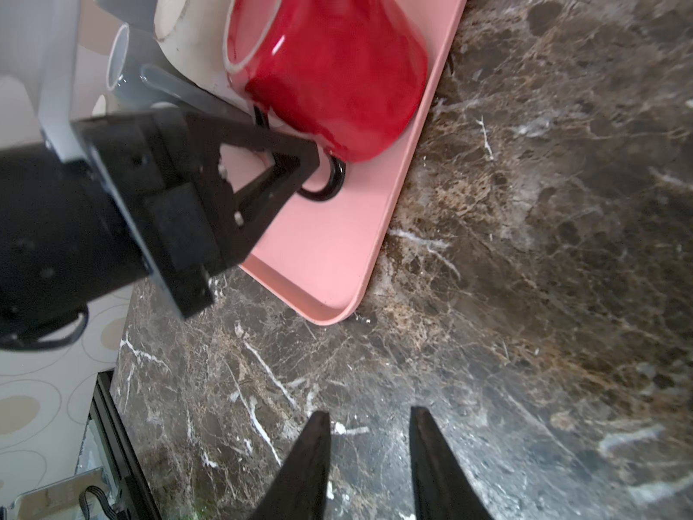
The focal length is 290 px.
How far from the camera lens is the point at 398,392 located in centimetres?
17.1

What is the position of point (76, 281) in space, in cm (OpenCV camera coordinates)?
(-9.1, 0.7, 10.7)

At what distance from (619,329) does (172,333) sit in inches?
16.61

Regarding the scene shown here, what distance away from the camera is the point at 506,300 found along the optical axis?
5.47 inches

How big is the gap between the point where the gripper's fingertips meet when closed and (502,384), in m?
0.081

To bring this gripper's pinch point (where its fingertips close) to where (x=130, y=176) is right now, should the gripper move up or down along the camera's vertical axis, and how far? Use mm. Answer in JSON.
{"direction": "up", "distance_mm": 73}

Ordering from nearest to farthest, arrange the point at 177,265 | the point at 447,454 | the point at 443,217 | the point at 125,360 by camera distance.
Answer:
the point at 447,454
the point at 177,265
the point at 443,217
the point at 125,360

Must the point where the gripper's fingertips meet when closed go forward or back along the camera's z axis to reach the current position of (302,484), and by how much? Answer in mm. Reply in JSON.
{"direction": "back", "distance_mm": 29}

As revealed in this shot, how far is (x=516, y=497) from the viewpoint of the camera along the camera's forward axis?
0.420 ft

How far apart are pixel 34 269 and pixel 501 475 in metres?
0.197

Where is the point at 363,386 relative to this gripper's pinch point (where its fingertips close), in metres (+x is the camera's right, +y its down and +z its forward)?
(0.005, 0.026, 0.093)

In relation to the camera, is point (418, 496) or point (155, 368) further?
point (155, 368)

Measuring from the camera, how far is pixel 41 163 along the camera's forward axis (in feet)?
0.339

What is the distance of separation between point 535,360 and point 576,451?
0.117ft

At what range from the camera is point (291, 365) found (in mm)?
233

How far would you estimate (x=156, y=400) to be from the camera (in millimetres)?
384

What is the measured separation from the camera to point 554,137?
0.434 ft

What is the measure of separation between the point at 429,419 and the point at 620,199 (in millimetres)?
119

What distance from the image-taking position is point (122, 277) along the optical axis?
118mm

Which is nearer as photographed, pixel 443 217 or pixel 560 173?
pixel 560 173

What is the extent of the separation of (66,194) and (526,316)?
0.607 ft

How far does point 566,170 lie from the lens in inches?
5.03

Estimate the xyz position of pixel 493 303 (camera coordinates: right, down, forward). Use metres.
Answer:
(0.075, 0.021, 0.143)

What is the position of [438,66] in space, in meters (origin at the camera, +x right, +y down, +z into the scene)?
(0.054, -0.105, 0.164)

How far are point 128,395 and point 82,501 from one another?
4.41 inches

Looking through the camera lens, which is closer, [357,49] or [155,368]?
[357,49]

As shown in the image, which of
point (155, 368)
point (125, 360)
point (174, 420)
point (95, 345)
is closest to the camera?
point (174, 420)
